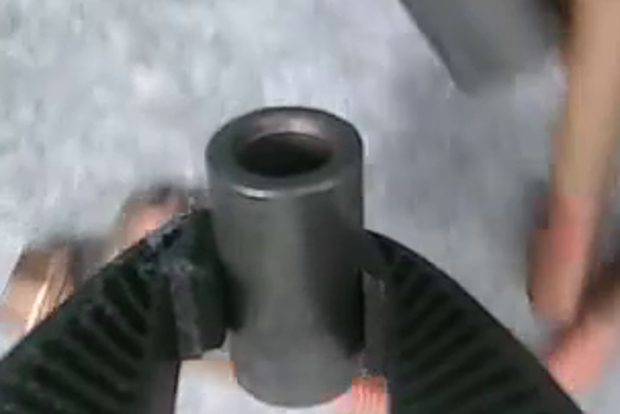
true length of the upright black sleeve - 4.3 centimetres
distance from camera to the upright black sleeve - 10.9 centimetres
the upright black sleeve width (real) - 1.8 centimetres
